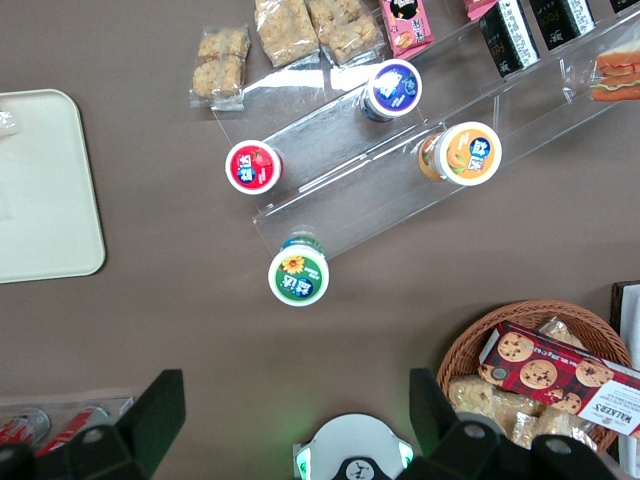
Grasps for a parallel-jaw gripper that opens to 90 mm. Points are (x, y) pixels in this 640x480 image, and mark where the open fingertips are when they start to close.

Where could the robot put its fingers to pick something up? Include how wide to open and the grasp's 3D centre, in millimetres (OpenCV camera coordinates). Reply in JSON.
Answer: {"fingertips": [[354, 84], [426, 91]], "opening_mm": 77, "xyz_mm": [70, -162, 409]}

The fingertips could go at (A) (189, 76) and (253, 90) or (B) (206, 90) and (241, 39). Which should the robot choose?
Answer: A

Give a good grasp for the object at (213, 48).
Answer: [[191, 64], [253, 72]]

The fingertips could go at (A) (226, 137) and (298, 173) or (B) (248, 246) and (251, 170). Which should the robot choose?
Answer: A

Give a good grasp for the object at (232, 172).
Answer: [[252, 202], [263, 133]]

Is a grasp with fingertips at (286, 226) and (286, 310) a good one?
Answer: Yes

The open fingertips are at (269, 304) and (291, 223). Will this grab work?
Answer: Yes

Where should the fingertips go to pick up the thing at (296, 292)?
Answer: [[262, 261], [338, 276]]

